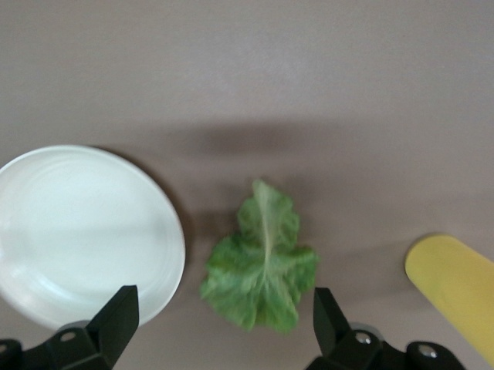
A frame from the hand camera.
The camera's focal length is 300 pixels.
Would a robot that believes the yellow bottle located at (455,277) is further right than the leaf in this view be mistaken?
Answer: no
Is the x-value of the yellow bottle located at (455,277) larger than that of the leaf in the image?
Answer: yes
